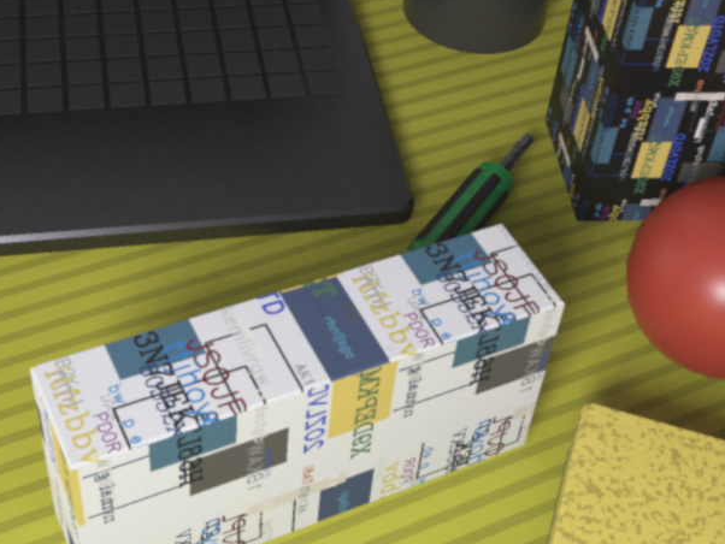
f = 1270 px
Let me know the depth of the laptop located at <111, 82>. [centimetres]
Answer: 60.5
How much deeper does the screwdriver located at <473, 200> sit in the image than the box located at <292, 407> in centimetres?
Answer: 15.4
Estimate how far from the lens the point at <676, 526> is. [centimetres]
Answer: 43.4
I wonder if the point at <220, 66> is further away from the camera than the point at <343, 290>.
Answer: Yes.
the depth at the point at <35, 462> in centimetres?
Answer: 46.9
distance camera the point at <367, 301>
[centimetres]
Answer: 42.5
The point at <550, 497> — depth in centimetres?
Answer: 47.7
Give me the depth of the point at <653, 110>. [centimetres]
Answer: 53.5
